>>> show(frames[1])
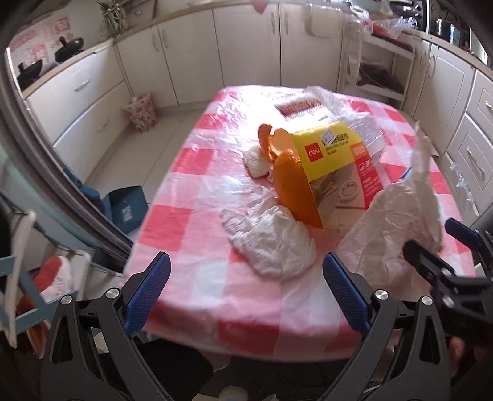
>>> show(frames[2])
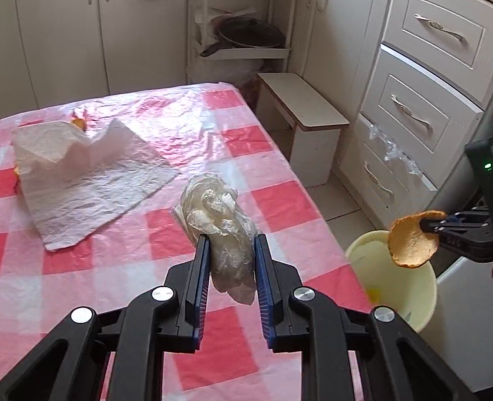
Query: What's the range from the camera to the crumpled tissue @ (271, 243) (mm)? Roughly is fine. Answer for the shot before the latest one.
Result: 180mm.
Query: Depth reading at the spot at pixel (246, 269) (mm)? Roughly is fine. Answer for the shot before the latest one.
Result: 178mm.
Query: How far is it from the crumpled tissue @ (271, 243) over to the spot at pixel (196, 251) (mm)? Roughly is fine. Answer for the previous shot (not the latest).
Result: 80mm.
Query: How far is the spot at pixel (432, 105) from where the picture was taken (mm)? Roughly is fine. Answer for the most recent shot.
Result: 475mm.
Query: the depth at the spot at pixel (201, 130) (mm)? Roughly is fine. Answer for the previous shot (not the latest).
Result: 328mm.
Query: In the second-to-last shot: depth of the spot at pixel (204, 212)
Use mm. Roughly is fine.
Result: 223mm.
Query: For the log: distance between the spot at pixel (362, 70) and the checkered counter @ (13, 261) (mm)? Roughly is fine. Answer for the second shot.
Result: 852mm.
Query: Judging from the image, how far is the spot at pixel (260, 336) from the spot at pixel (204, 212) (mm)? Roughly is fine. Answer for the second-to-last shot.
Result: 150mm.
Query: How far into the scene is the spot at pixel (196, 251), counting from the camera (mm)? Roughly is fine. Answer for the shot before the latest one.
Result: 192mm.
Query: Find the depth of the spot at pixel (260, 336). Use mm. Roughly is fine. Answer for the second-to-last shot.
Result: 138mm.
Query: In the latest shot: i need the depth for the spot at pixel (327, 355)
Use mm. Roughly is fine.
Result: 56mm.
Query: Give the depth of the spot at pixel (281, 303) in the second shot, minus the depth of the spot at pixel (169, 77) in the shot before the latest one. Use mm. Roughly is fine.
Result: -942mm.
